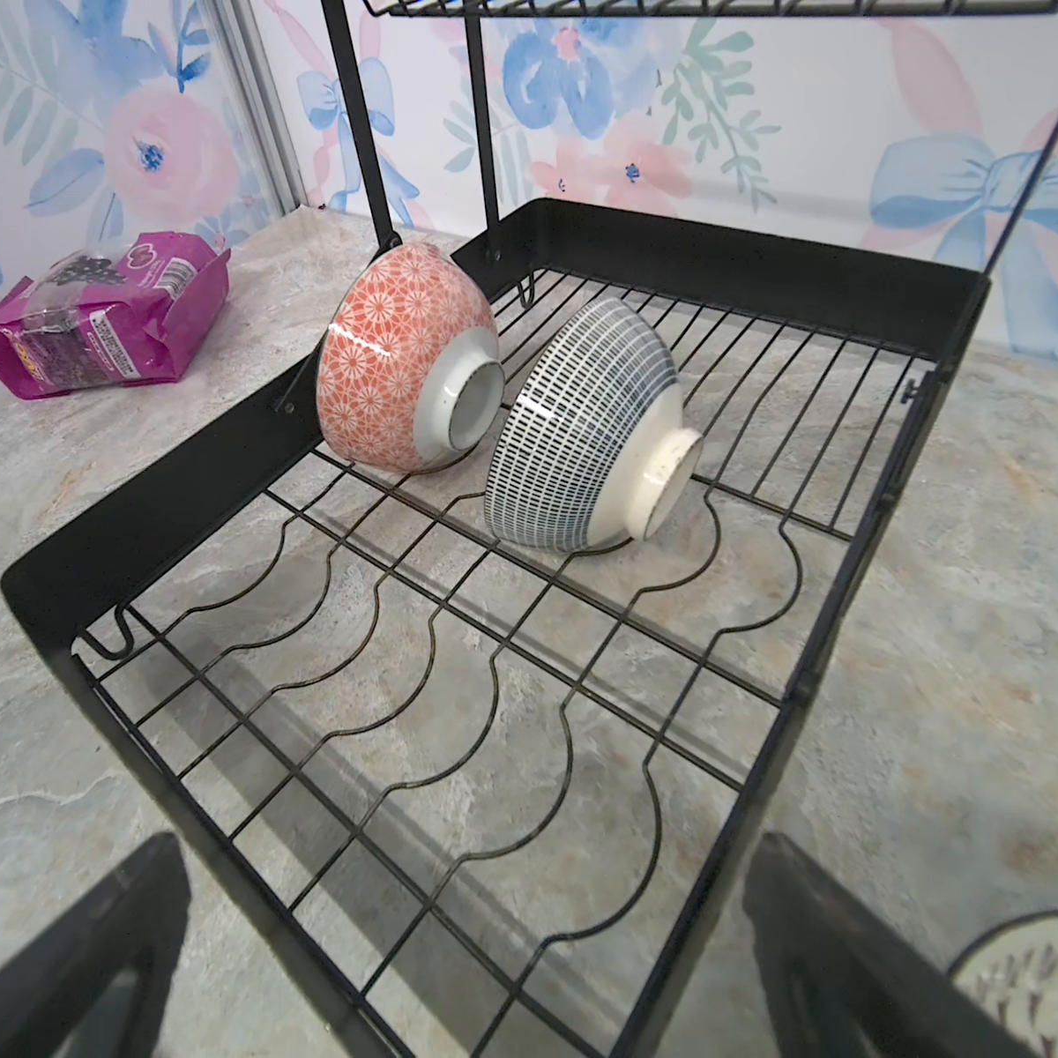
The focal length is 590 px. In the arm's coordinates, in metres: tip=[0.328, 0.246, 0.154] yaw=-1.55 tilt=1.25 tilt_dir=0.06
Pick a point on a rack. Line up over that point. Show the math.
Rack: at (460, 743)
Where the gripper would land: (531, 1018)
Gap right in the picture ~ -0.025 m
Gap up in the picture ~ 0.089 m
Picture right, in the arm's axes = (cos(yaw), sin(yaw)) = (cos(-1.55), sin(-1.55)) = (0.021, -1.000)
Picture up, in the arm's axes = (-sin(yaw), cos(yaw)) = (1.000, 0.021)
Move = gap right * picture right + gap up * picture up = -0.025 * (0.021, -1.000) + 0.089 * (1.000, 0.021) = (0.088, 0.027) m
Goal = tip + move = (0.328, 0.246) + (0.088, 0.027) = (0.416, 0.273) m
Distance to move = sqrt(0.088**2 + 0.027**2) = 0.092 m
Lined up before the move (within 0.02 m)? 0.092 >= 0.02, so no
